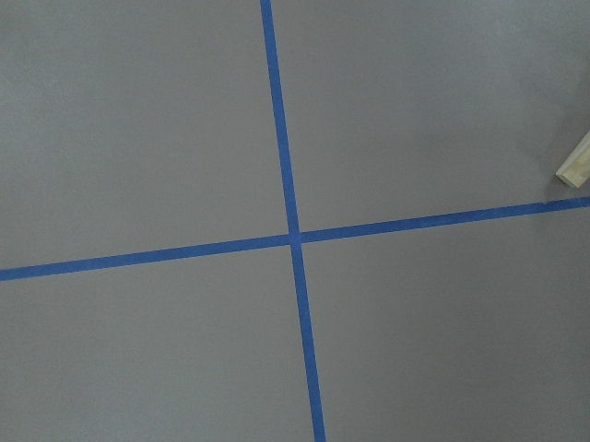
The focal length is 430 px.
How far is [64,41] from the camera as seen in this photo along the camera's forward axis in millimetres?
401

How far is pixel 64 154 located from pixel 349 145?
26.5 centimetres

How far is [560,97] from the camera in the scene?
0.407 m

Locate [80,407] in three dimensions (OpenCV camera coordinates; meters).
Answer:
(-0.193, 0.165, 0.384)

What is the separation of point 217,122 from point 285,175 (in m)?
0.081

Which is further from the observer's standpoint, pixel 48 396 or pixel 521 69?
pixel 521 69

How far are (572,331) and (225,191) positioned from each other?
348mm

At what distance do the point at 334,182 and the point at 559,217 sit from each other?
0.214 meters

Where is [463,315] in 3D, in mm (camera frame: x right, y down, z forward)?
(155, 85, 395)

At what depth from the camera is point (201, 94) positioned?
0.401m

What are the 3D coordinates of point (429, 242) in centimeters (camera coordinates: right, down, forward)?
(12.4, 1.8, 39.8)

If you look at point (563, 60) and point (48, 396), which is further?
point (563, 60)

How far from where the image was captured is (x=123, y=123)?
1.307 ft

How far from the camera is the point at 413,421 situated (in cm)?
38.9

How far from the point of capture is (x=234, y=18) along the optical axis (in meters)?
0.405

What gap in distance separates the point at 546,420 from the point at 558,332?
0.265ft

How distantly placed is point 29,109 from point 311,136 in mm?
263

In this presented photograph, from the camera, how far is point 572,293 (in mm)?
398

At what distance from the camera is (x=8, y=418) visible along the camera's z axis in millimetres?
382

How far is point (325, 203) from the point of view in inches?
15.67
